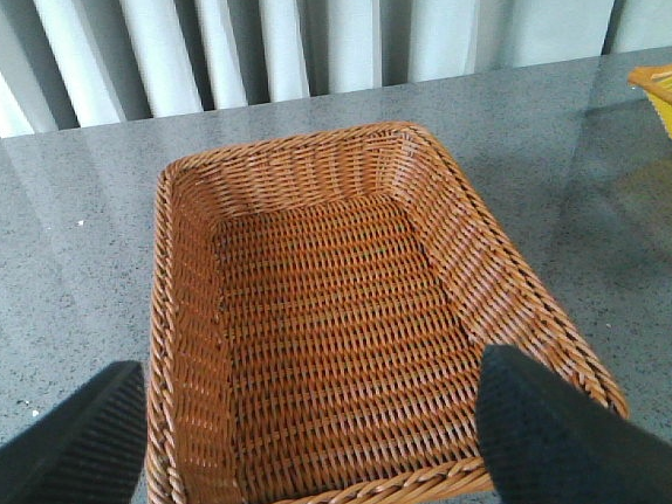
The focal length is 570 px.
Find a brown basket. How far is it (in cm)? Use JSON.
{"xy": [337, 280], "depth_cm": 45.2}
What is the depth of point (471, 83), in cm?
73.2
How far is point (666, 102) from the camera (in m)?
0.534
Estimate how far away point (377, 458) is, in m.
0.335
